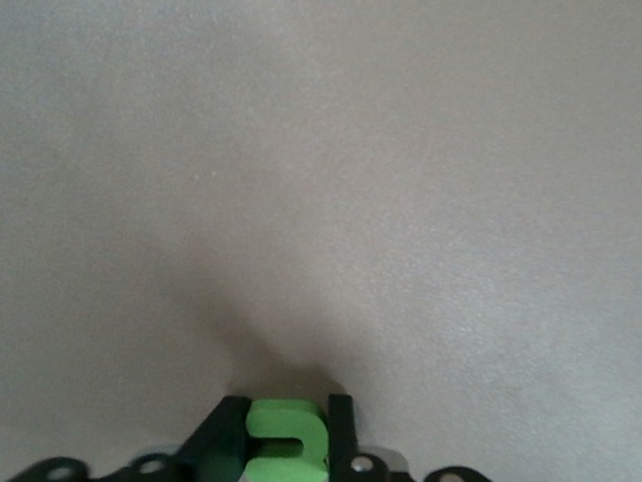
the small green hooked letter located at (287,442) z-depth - 0.150 m
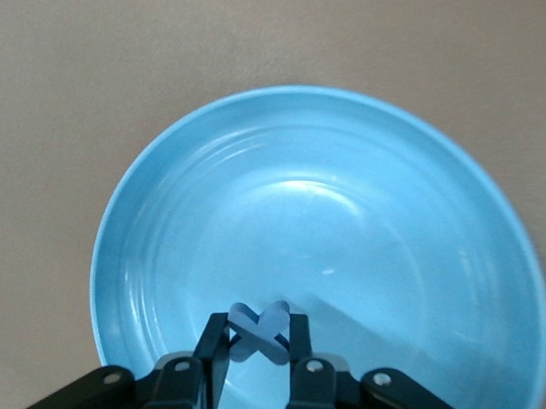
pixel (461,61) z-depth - 0.162 m
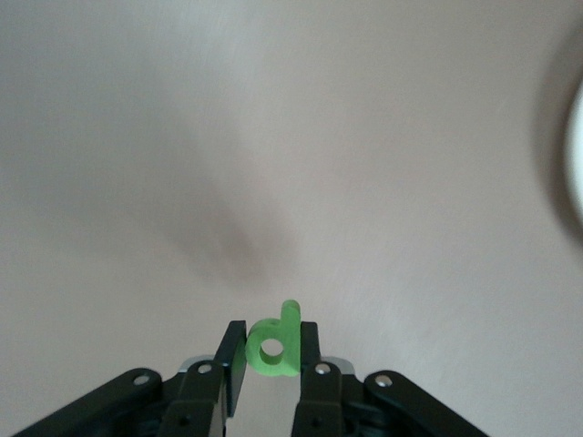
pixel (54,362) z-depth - 0.213 m
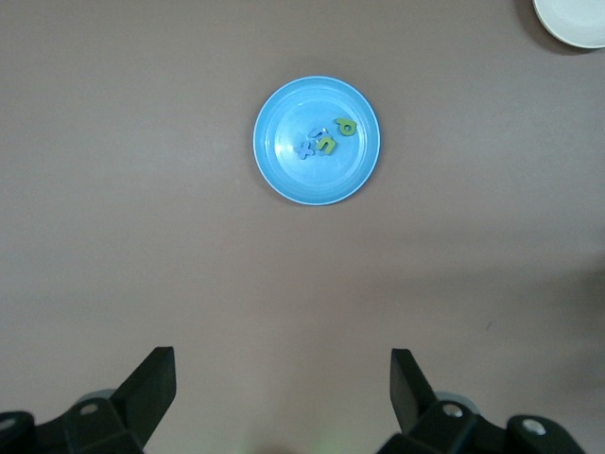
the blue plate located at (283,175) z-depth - 0.595 m
